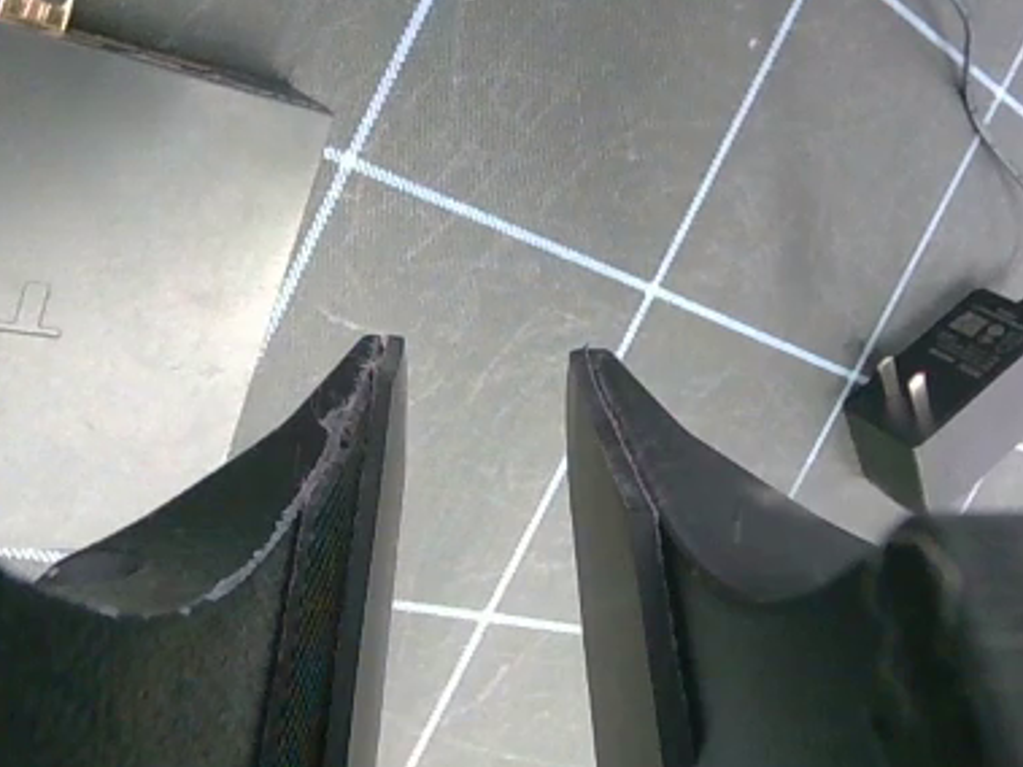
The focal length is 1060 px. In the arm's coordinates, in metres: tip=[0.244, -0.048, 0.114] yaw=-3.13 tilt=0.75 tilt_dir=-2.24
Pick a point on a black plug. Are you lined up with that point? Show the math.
Black plug: at (946, 406)
Where the gripper would land, going straight down: (292, 215)
Error right in the image: about 0.222 m
Error up in the image: about -0.103 m
Image right, in the arm's axes = (cos(yaw), sin(yaw)) = (cos(-3.13), sin(-3.13)) = (-1.000, -0.012)
Image up, in the arm's axes = (-sin(yaw), cos(yaw)) = (0.012, -1.000)
Move = error right * image right + error up * image up = 0.222 * (-1.000, -0.012) + (-0.103) * (0.012, -1.000) = (-0.223, 0.100) m
Target = tip + move = (0.244, -0.048) + (-0.223, 0.100) = (0.021, 0.052) m
Length of the move = sqrt((-0.223)^2 + 0.100^2) = 0.244 m
Lined up (within 0.02 m)? 0.244 >= 0.02, so no
